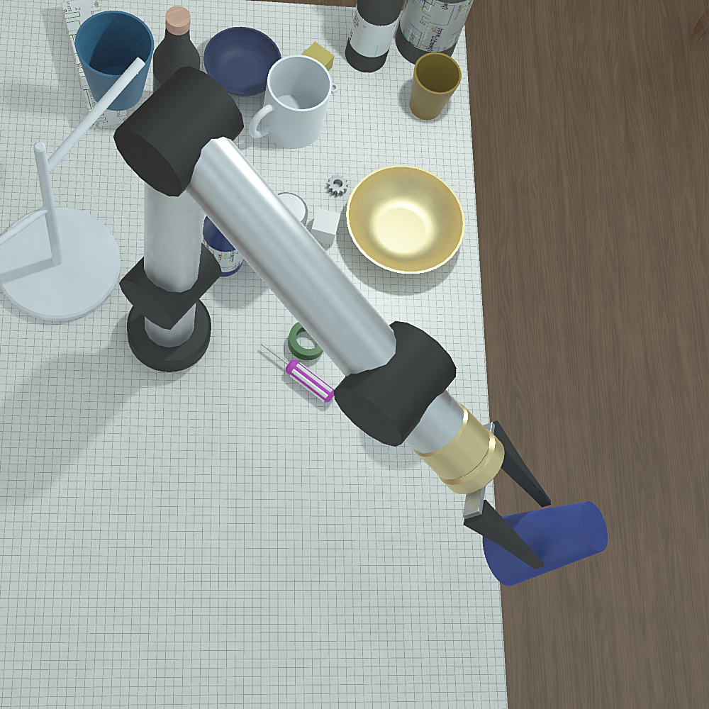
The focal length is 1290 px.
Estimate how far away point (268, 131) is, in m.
1.758
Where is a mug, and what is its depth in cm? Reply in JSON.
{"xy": [295, 91], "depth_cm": 180.1}
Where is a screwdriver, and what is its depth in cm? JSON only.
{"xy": [307, 378], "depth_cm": 165.0}
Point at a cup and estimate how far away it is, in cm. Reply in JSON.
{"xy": [549, 540], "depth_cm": 132.3}
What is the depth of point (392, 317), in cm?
171.9
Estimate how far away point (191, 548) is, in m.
1.574
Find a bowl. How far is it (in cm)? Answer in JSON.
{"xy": [405, 219], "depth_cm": 176.8}
